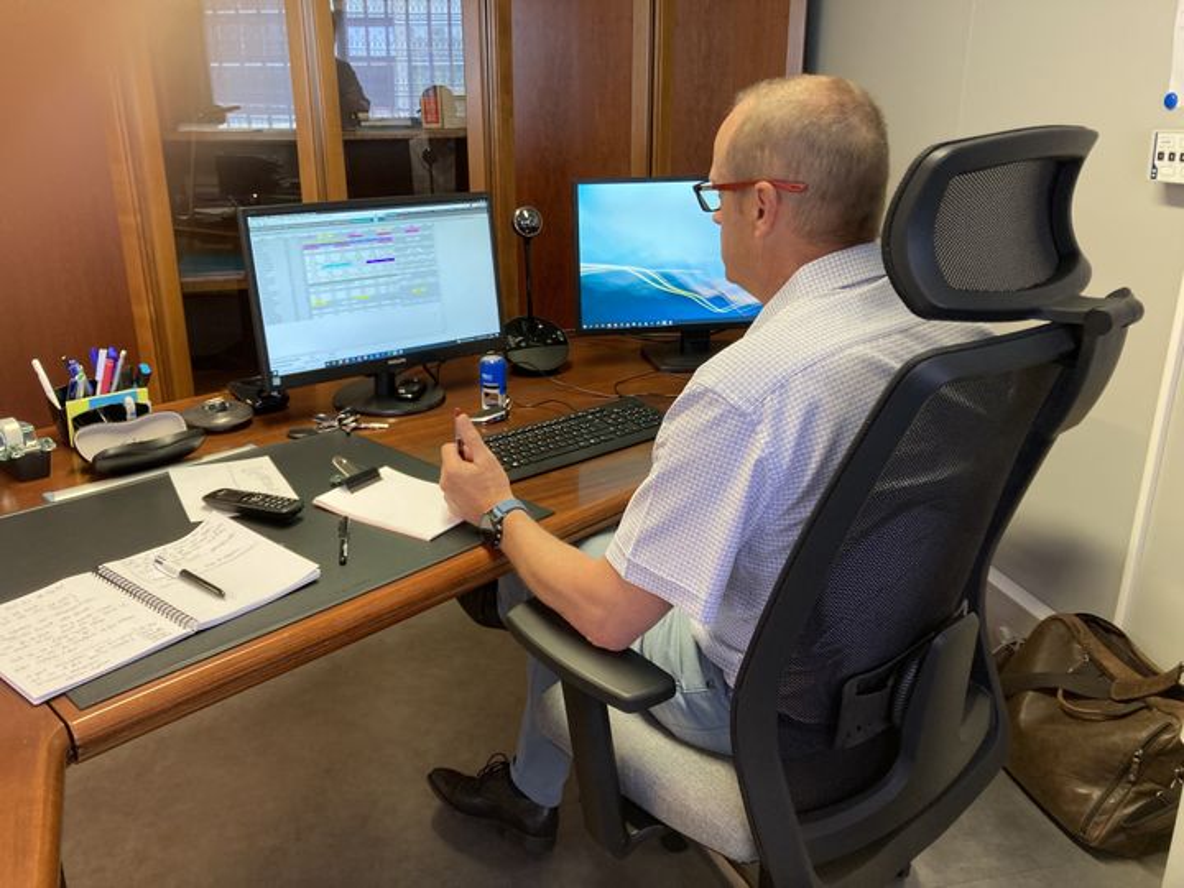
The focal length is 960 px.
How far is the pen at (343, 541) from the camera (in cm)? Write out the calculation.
Opposite edges: (344, 516), (344, 566)
Actual span across the line of sight ≈ 6.9 cm
Span in the image = 566 − 516 = 50 px
Distance = focal length × actual span ÷ span in the image = 960 × 6.9 ÷ 50 = 132.5 cm
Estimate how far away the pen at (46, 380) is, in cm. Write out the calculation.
Opposite edges: (33, 358), (59, 410)
Actual span across the line of sight ≈ 10.1 cm
Span in the image = √((59 − 33)² + (410 − 358)²) = 58 px
Distance = focal length × actual span ÷ span in the image = 960 × 10.1 ÷ 58 = 167.2 cm
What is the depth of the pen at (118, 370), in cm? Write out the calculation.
Opposite edges: (124, 349), (112, 392)
Actual span across the line of sight ≈ 8.0 cm
Span in the image = √((124 − 112)² + (392 − 349)²) = 45 px
Distance = focal length × actual span ÷ span in the image = 960 × 8.0 ÷ 45 = 170.7 cm
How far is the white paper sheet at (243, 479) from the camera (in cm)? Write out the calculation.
Opposite edges: (177, 496), (280, 471)
Actual span across the line of sight ≈ 16.8 cm
Span in the image = √((280 − 177)² + (496 − 471)²) = 106 px
Distance = focal length × actual span ÷ span in the image = 960 × 16.8 ÷ 106 = 152.2 cm
